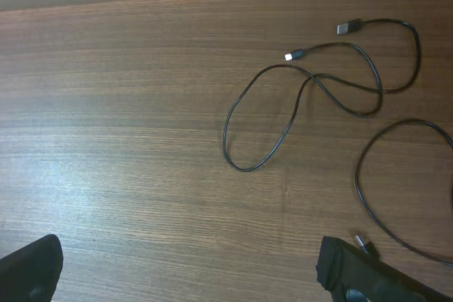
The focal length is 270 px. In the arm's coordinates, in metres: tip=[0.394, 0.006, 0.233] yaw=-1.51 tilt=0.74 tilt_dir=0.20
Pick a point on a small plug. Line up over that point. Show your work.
Small plug: at (352, 25)
Going straight down, the gripper lands at: (220, 239)
Offset right in the picture ~ 0.191 m
Offset up in the picture ~ 0.285 m
Picture right, in the arm's axes = (cos(yaw), sin(yaw)) = (cos(-1.51), sin(-1.51)) = (0.061, -0.998)
Picture up, in the arm's axes = (-sin(yaw), cos(yaw)) = (0.998, 0.061)
Move = offset right * picture right + offset up * picture up = 0.191 * (0.061, -0.998) + 0.285 * (0.998, 0.061) = (0.296, -0.173) m
Target = tip + move = (0.394, 0.006) + (0.296, -0.173) = (0.690, -0.167) m
Length of the move = sqrt(0.296**2 + (-0.173)**2) = 0.343 m
Lined up already (within 0.02 m)? 0.343 >= 0.02, so no
